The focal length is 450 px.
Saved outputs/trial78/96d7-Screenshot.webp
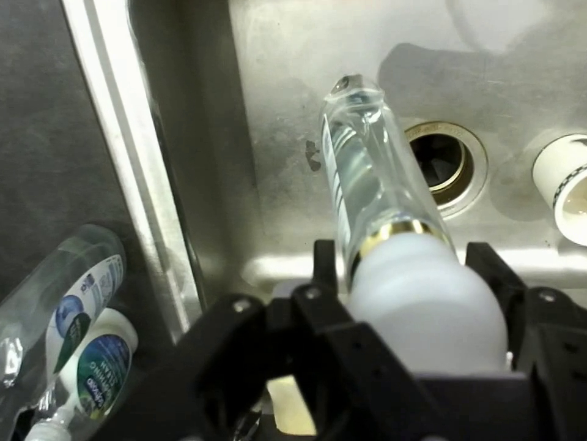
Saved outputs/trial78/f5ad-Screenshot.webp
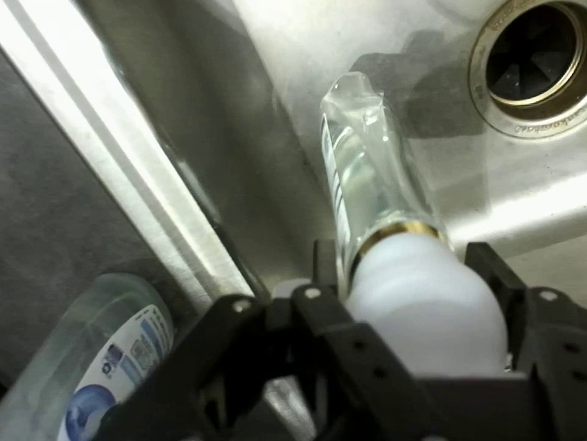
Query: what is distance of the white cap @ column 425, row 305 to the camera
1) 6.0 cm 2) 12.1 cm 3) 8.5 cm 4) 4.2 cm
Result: 2
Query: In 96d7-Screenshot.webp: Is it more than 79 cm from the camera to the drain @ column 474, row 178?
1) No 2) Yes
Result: 1
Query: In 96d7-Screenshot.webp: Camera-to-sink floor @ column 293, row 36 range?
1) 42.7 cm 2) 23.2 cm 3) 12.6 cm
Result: 1
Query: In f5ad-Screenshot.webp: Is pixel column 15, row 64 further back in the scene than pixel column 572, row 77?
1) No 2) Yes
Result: 1
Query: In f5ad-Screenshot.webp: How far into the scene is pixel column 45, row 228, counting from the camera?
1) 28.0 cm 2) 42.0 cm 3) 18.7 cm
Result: 1
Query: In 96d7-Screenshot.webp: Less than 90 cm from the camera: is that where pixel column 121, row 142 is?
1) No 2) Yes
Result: 2
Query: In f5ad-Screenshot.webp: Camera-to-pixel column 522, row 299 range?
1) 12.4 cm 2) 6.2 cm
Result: 1
